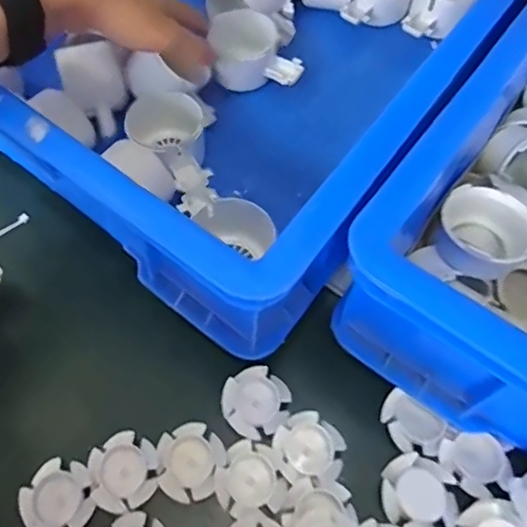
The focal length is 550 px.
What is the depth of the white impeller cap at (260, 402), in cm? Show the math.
Edge pixels: (254, 365), (254, 440)
Physical size ≈ 4.7 cm
Apparent size = 440 − 365 = 75 px
Distance = focal length × physical size / apparent size = 550 × 4.7 / 75 = 34.5 cm
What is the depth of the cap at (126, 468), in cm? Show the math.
Edge pixels: (122, 431), (122, 514)
Physical size ≈ 4.8 cm
Apparent size = 514 − 431 = 83 px
Distance = focal length × physical size / apparent size = 550 × 4.8 / 83 = 31.8 cm
